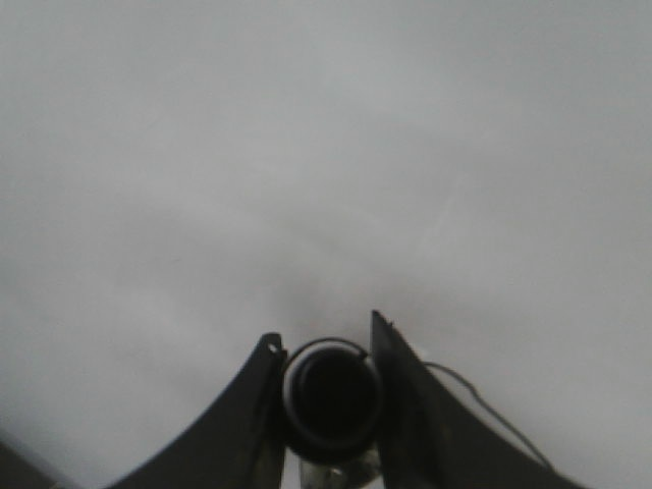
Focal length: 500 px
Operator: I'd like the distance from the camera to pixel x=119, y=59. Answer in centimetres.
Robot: 22.0
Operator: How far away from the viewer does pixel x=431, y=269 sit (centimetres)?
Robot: 19.7
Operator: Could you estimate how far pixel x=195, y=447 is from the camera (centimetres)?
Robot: 6.9
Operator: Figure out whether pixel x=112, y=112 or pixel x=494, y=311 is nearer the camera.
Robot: pixel x=494, y=311
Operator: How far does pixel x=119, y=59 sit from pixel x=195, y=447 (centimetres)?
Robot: 19.7
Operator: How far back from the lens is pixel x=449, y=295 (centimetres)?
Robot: 19.9
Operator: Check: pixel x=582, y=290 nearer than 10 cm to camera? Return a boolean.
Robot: false
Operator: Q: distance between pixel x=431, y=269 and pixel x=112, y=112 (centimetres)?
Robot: 16.1
